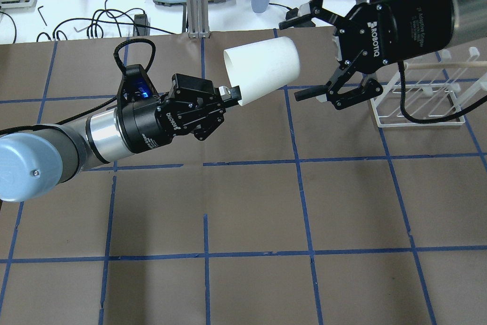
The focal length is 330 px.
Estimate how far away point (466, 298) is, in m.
0.722
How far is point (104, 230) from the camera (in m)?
0.826
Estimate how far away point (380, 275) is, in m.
0.746
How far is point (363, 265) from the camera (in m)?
0.759
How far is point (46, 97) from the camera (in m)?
1.004
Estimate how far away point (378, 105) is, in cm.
91.9
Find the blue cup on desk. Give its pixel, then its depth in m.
(258, 6), 1.178 m
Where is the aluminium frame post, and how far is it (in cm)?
(198, 10), 97.2 cm
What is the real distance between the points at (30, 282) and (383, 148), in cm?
94.8
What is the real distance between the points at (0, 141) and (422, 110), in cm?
100.2
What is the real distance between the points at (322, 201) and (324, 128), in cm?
21.4
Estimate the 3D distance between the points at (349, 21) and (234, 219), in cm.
53.2
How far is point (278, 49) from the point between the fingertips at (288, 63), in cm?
2.9
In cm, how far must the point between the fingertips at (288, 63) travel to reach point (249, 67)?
6.0
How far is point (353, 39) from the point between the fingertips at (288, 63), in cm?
7.8
